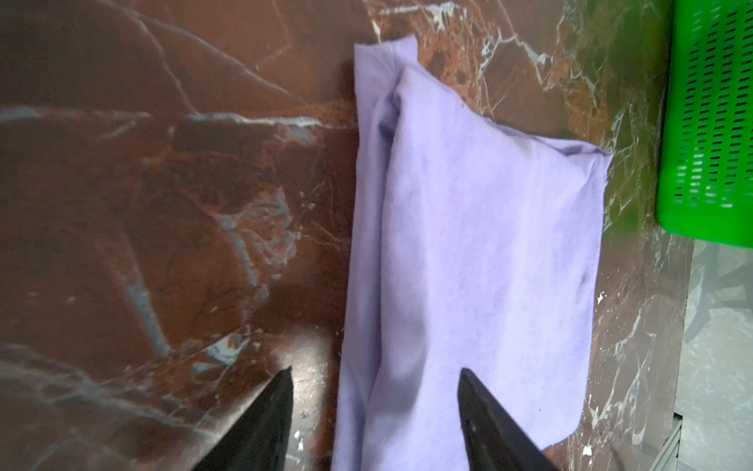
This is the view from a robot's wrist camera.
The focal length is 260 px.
<question>Estimate the distance between the fingertips and the cloth near x=479, y=213. No need to be exact.</question>
<answer>9 cm</answer>
